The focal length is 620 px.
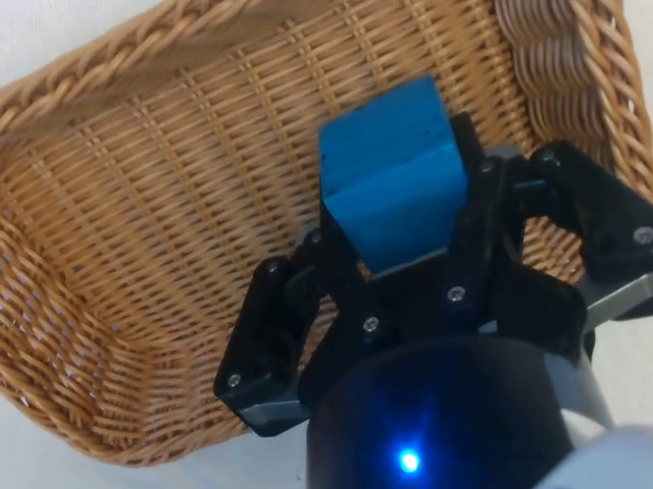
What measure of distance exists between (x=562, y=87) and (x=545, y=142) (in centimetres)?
4.1

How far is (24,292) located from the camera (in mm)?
301

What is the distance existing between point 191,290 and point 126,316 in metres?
0.04

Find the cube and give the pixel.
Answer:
(393,183)

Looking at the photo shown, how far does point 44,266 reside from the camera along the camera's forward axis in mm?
310

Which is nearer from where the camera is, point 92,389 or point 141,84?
point 141,84

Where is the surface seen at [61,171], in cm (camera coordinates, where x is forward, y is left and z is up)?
(28.8, 12.3, 3.9)

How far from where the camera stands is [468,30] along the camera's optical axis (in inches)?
10.11

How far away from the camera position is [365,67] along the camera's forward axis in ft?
0.86

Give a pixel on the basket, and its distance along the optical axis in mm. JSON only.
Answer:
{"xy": [144, 256], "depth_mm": 311}

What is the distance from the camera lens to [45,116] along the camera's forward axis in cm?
24.1

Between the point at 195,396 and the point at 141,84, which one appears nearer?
the point at 141,84

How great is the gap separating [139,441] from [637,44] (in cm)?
30.3

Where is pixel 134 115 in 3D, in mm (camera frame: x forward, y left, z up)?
(275, 86, 62)

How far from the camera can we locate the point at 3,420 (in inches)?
15.49

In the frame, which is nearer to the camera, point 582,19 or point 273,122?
point 582,19

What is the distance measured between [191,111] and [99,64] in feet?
0.17

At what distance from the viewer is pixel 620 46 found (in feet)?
0.69

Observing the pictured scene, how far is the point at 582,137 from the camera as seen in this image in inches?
9.76
